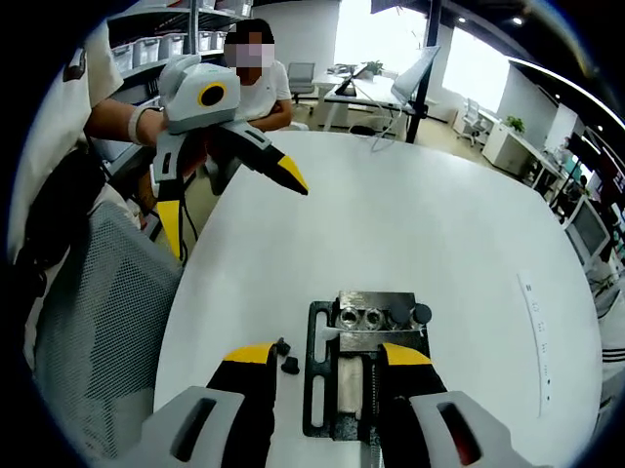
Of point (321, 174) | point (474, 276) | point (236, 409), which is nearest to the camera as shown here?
point (236, 409)

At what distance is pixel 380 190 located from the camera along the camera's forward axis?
0.360 metres

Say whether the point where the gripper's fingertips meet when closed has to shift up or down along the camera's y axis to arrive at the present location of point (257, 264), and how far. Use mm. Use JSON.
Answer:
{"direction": "up", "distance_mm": 38}

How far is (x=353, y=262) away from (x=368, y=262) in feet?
0.068

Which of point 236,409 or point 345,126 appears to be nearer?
point 236,409

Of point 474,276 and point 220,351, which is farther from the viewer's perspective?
point 474,276

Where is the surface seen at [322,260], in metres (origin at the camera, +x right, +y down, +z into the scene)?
(0.002, 0.019, 0.260)

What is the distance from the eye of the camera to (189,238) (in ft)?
3.921

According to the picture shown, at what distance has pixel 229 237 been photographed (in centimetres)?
27.8

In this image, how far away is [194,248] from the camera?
0.863 ft

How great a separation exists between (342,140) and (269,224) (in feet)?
1.130

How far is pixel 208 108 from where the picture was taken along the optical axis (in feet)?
0.462

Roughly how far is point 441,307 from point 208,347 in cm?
28.0

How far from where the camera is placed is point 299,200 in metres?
0.332

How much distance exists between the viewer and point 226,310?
0.694 ft

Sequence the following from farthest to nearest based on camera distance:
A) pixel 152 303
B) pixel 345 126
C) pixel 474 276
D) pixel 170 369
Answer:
pixel 345 126 > pixel 474 276 > pixel 152 303 > pixel 170 369

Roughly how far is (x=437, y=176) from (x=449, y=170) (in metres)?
0.088

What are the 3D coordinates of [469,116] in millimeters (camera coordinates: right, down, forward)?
(2659, -2341, 2448)

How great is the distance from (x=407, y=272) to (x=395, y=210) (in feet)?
0.401

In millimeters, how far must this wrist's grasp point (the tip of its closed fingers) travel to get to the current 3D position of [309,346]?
78

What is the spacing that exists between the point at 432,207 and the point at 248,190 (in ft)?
1.109

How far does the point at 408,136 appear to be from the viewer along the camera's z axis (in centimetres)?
65.8

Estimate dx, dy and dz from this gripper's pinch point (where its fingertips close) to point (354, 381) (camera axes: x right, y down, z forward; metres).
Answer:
(0.025, 0.056, 0.024)

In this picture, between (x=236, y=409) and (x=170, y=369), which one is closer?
(x=236, y=409)

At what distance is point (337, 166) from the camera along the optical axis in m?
0.407

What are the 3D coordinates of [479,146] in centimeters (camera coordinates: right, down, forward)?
(303.8, -191.2, 275.0)

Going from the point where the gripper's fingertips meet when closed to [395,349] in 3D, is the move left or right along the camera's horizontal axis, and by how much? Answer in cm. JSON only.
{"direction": "right", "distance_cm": 3.3}
